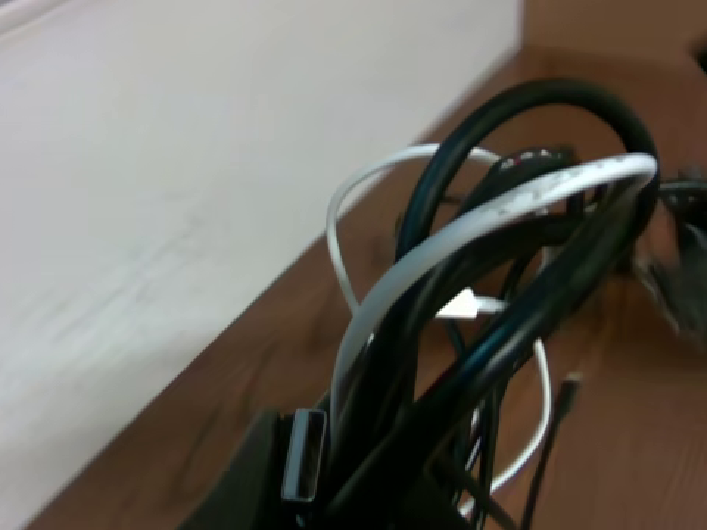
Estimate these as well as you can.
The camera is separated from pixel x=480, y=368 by 7.3 cm.
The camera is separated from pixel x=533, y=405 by 43.6 cm.
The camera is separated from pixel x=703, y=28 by 70.0 cm.
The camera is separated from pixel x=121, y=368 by 45.6 cm.
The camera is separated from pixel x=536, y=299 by 7.5 cm.
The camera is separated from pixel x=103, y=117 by 35.9 cm.
